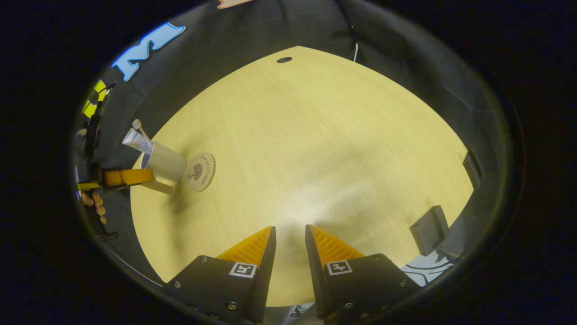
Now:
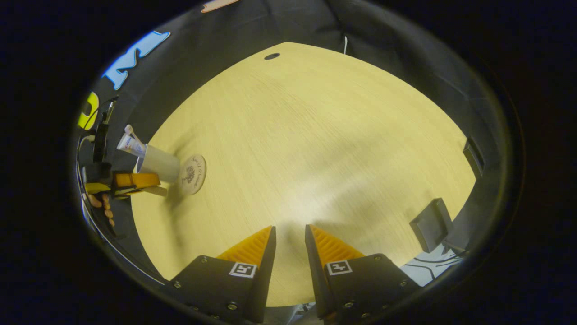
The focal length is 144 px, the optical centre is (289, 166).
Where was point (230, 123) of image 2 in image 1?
[241, 124]
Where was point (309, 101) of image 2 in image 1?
[320, 107]
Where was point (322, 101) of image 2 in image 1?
[332, 108]
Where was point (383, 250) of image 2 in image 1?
[384, 251]
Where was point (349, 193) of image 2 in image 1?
[354, 197]
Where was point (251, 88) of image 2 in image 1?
[263, 91]
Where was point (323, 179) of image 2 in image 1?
[331, 182]
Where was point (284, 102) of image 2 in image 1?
[296, 106]
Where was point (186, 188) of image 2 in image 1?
[193, 185]
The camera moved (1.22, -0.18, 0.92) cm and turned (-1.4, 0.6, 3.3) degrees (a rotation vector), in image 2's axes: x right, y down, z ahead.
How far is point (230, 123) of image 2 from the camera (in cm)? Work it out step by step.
Same point in image 1: (241, 124)
Lens distortion: too large to triangulate
Depth ≈ 27.7 cm
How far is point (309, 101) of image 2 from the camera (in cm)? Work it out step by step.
Same point in image 1: (320, 107)
Lens distortion: too large to triangulate
Depth ≈ 23.4 cm
